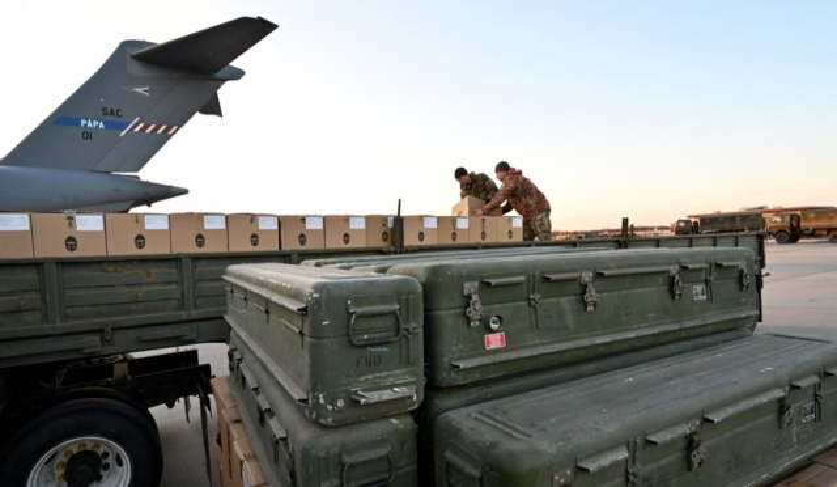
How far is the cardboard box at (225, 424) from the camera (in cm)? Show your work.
Edges: (229, 407), (227, 452)
Physical size ≈ 30.6 cm
Size in the image = sqrt((229 - 227)^2 + (452 - 407)^2) = 45 px
Focal length ≈ 480 px
Distance from the camera = focal length * physical size / size in the image = 480 * 30.6 / 45 = 326.4 cm
